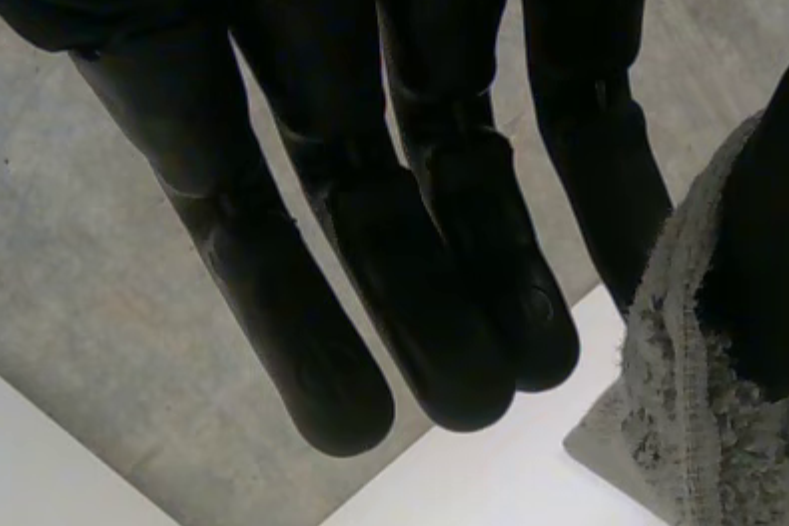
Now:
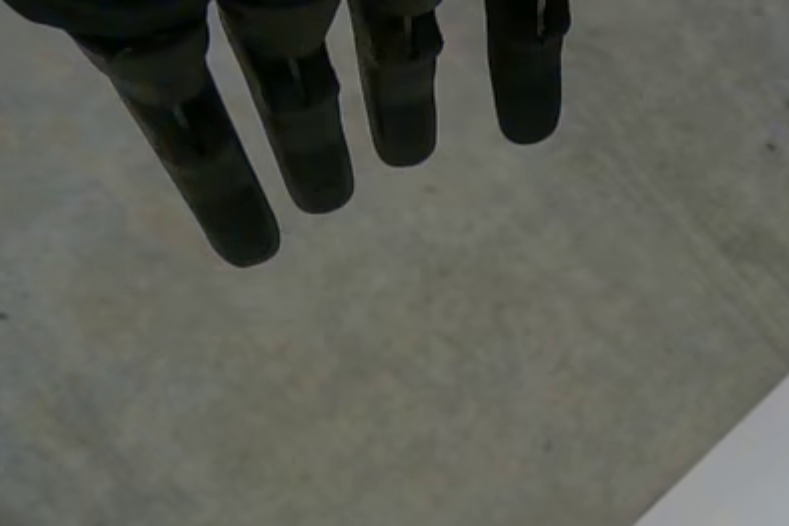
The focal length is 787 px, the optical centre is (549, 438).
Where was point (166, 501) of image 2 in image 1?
[70, 244]
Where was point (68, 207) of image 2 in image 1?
out of view
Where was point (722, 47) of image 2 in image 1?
out of view
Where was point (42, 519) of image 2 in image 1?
out of view
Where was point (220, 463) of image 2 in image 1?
[131, 205]
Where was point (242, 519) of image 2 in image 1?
[158, 270]
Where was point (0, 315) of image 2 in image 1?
out of view
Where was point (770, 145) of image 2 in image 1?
out of view
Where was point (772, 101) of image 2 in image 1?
out of view
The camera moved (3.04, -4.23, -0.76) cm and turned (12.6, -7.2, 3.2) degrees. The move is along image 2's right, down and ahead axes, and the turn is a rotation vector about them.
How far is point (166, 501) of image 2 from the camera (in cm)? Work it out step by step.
In image 1: (70, 244)
Lens distortion: small
With the camera's turn undone = (70, 244) rotated by (-12.6, 7.2, -3.2) degrees = (202, 449)
Shift in y = 449 - 501 = -52 px
Pixels from centre = 449 - 438 = 11 px
Depth = (focal length * move down - pixels from centre * move ahead) / shift = (787 * (-4.23) - 11 * (-0.76)) / (-52) = (-3329.01 - (-8.36)) / (-52) = -3320.65 / (-52) = 63.9 cm
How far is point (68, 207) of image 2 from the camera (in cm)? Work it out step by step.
In image 1: out of view, so can't triangulate
Estimated depth ~ 59.6 cm
